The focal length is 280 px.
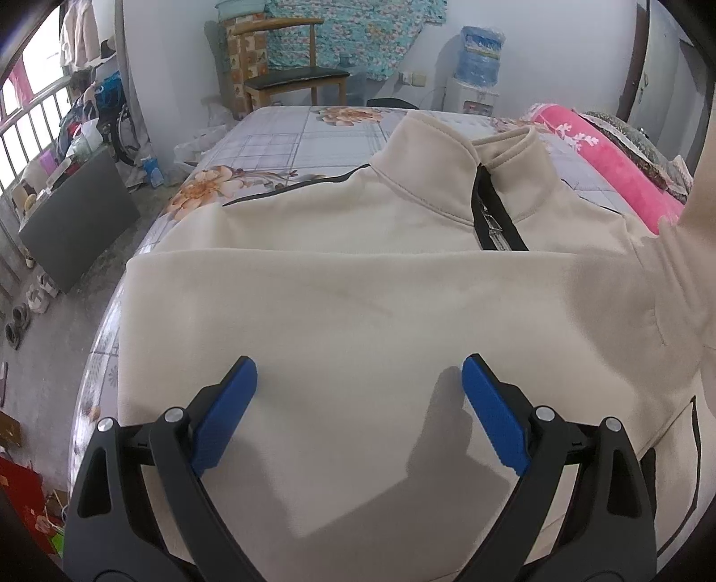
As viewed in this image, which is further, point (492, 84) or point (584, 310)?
point (492, 84)

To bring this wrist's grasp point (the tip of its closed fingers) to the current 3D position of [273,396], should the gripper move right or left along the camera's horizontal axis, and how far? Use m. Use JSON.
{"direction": "left", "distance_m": 0.036}

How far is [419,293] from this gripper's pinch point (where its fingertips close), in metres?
0.043

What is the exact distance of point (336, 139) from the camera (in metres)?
0.287

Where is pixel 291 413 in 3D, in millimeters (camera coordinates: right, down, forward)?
(-28, 52, 101)

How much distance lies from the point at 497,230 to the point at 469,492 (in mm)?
170

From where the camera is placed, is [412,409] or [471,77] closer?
[412,409]

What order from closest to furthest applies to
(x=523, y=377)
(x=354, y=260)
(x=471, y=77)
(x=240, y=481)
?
(x=240, y=481) → (x=523, y=377) → (x=354, y=260) → (x=471, y=77)

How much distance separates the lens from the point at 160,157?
43.49 inches

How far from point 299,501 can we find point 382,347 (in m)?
0.078

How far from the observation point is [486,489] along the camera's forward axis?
84mm

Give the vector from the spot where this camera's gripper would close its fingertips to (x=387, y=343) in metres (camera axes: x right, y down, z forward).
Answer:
(0.013, -0.008, -0.006)

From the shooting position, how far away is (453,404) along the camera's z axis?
4.21 inches

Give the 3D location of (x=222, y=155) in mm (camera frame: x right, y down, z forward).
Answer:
(-159, -150, 264)

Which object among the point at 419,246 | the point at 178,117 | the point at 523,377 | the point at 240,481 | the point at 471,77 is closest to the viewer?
the point at 240,481

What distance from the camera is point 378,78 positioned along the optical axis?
4.363 feet

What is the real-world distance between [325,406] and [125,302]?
132 millimetres

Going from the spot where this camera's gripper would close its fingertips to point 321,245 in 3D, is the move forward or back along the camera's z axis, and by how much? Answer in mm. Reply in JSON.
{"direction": "forward", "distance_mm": 36}

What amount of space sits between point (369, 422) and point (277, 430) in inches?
1.47

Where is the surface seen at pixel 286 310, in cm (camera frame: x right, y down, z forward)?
(-3.6, 1.2, 13.0)

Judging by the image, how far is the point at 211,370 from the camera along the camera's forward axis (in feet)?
0.344

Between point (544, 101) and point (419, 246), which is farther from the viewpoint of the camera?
point (544, 101)

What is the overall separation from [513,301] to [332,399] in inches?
4.23

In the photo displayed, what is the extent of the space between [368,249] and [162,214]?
20.0 centimetres

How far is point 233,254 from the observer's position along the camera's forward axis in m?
0.140

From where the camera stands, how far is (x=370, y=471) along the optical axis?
0.295 ft

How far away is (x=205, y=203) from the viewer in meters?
0.204
